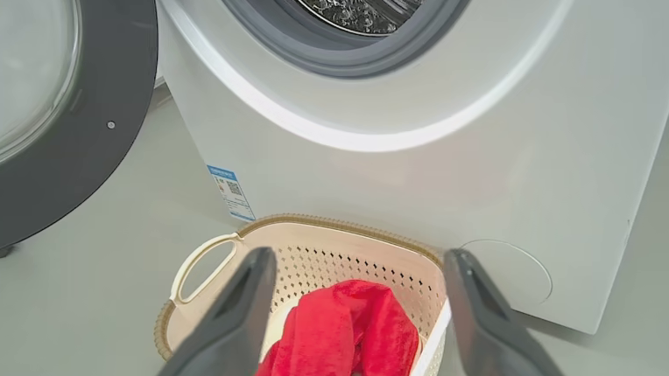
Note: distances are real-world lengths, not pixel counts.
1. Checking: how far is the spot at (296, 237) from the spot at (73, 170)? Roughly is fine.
about 25 cm
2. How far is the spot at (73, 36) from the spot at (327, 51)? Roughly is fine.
about 24 cm
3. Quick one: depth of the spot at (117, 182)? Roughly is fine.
about 97 cm
